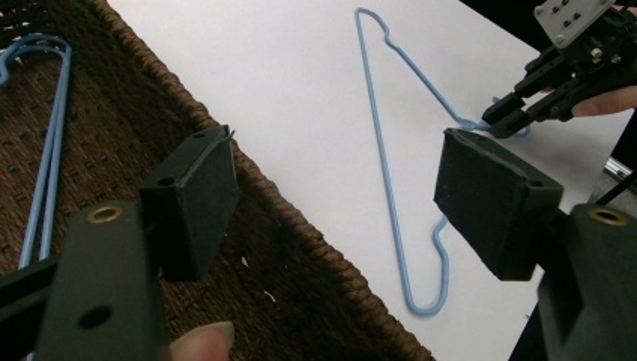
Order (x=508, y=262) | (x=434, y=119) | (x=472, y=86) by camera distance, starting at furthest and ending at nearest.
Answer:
(x=472, y=86) > (x=434, y=119) > (x=508, y=262)

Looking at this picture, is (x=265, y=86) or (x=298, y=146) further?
(x=265, y=86)

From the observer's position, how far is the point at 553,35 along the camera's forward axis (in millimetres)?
264

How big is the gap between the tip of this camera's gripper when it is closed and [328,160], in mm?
189

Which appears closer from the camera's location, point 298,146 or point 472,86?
point 298,146

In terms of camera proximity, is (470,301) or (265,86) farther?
(265,86)

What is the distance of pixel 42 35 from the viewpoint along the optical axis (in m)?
0.28

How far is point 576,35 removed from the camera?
24.9 cm

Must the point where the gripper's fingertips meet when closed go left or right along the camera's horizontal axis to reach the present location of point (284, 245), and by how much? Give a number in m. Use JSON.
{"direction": "left", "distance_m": 0.019}

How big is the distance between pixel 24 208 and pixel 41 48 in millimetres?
152

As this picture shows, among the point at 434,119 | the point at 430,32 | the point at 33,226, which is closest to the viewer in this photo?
the point at 33,226

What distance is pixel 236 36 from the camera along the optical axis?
1.183ft

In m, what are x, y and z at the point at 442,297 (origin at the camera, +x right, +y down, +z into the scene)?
(0.094, 0.089, 0.248)

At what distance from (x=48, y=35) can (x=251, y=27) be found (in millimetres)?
190

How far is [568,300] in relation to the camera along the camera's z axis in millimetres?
66

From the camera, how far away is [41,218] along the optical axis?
214mm

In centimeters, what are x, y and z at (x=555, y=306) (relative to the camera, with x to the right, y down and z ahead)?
(5.1, 2.7, 6.9)

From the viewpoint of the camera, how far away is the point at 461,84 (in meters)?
0.41

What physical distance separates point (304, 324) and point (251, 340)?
0.149 ft

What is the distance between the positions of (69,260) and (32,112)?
270 mm

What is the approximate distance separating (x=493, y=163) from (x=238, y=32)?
35.0 centimetres

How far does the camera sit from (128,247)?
6.4 cm

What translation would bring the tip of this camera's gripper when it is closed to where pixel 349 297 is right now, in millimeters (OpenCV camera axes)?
(6, 45, 7)

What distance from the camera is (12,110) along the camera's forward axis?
25.0 centimetres

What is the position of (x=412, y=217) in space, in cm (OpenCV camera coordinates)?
(8.1, 3.2, 28.3)

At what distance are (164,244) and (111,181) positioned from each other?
19.6cm

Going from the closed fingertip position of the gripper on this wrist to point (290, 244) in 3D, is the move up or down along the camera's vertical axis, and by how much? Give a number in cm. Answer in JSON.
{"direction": "down", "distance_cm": 3.0}
